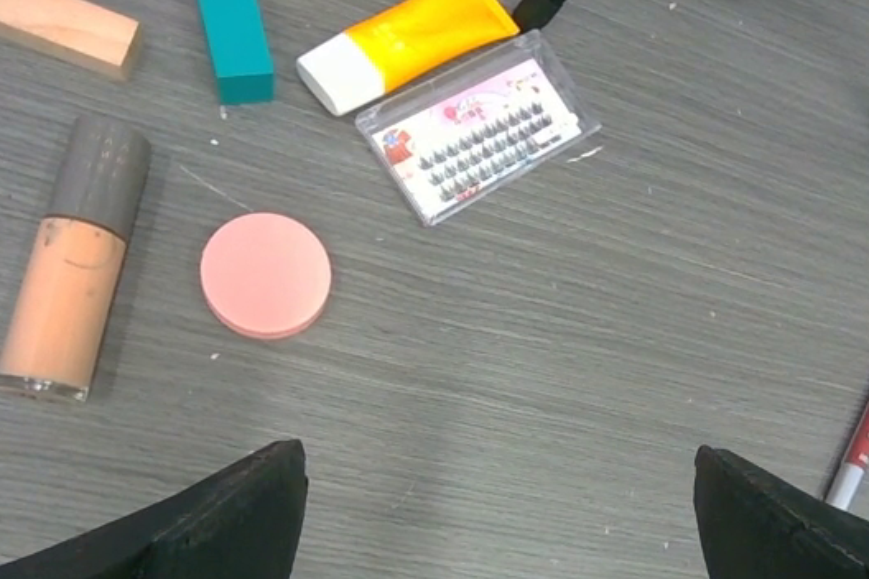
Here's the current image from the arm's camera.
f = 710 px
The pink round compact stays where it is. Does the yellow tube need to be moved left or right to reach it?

left

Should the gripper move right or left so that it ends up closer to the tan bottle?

left

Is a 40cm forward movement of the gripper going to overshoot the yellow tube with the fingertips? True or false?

true

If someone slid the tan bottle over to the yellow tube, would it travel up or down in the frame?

up

